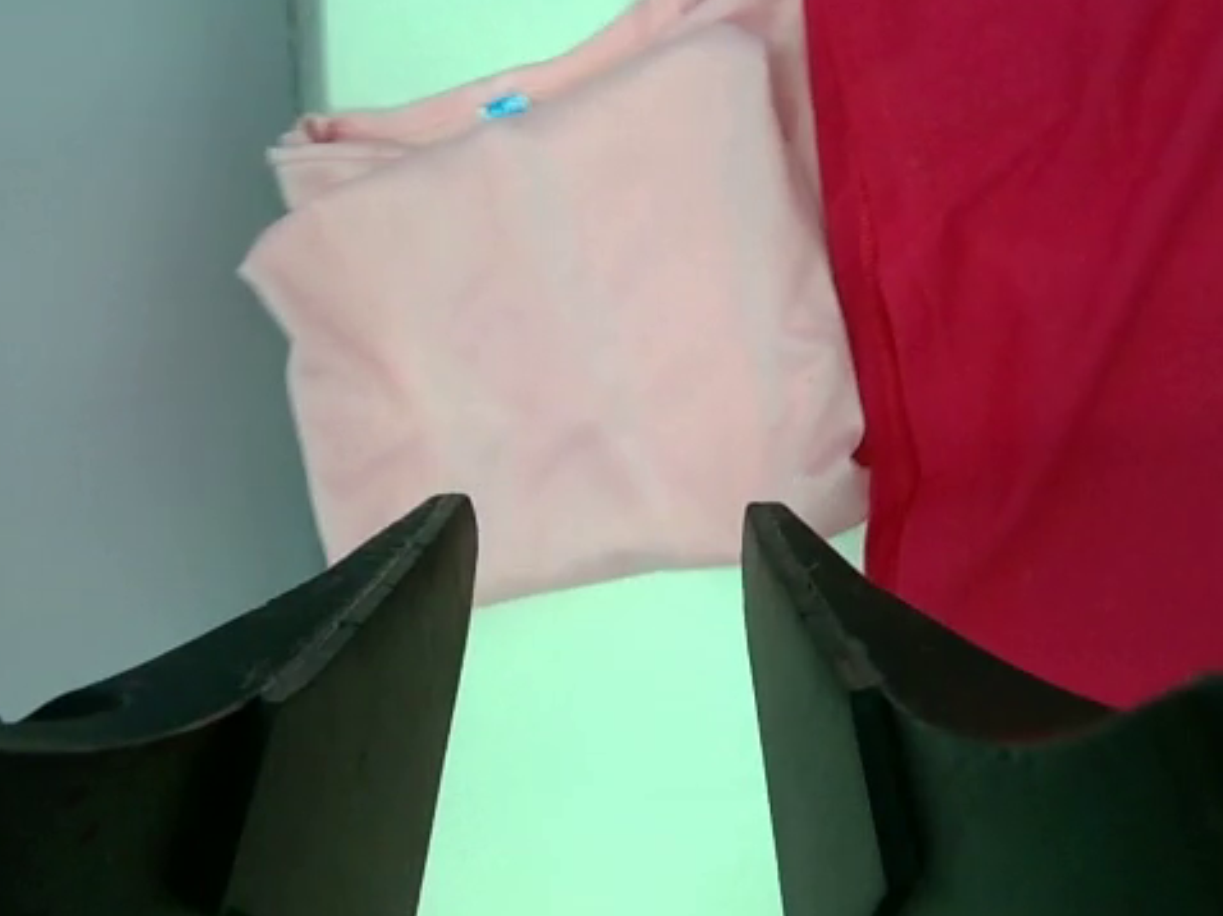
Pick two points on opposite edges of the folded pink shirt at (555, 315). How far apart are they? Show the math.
Physical span: about 20.1 cm
Endpoints: (514, 73), (600, 582)
Apparent span = sqrt((600 - 514)^2 + (582 - 73)^2) = 516 px
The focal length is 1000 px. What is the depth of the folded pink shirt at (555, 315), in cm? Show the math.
Depth = focal length * physical span / apparent span = 1000 * 20.1 / 516 = 39.0 cm
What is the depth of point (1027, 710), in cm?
7.0
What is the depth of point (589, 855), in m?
0.421
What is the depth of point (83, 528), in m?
0.409
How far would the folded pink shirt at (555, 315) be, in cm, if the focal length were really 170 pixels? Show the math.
Depth = focal length * physical span / apparent span = 170 * 20.1 / 516 = 6.6 cm
